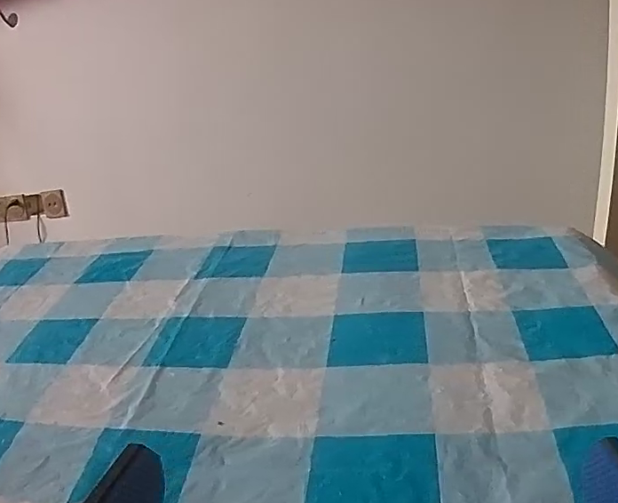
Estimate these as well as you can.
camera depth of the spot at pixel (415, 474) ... 0.22 meters
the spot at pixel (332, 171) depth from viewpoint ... 1.44 meters
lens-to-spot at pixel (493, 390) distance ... 0.26 meters
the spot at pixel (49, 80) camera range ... 1.47 meters
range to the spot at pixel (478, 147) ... 1.34 meters
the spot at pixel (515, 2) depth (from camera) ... 1.17 meters
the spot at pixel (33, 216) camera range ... 1.68 meters
